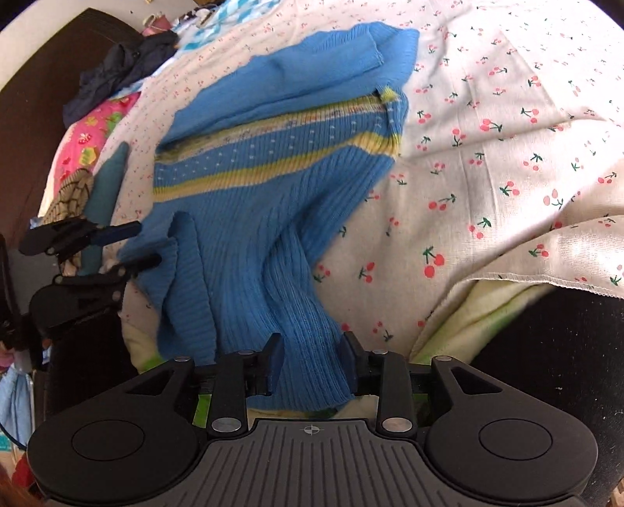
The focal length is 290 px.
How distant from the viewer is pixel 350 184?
0.198 meters

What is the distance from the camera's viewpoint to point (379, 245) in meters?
0.188

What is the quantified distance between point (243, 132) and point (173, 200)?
0.119 meters

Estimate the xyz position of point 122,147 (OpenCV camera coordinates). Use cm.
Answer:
(-39.6, -25.5, 47.1)

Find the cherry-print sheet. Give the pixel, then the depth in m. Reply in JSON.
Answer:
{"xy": [507, 136], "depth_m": 0.161}

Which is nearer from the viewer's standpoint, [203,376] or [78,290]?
[203,376]

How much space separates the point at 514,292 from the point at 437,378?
3.56 inches

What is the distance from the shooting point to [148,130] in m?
0.481

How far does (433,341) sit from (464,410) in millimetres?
101

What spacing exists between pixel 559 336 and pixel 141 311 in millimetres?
367

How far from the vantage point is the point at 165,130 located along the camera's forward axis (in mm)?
434

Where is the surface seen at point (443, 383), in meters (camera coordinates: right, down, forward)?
(0.036, 0.032, 0.071)

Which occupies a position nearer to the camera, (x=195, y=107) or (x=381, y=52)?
(x=381, y=52)

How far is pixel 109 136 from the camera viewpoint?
0.616 m

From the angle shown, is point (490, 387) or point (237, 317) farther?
point (237, 317)

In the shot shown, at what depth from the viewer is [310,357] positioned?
163mm

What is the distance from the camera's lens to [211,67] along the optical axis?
45.0 cm

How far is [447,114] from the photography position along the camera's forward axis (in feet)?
0.674

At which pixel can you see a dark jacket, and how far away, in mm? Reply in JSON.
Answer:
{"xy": [116, 70], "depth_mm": 630}
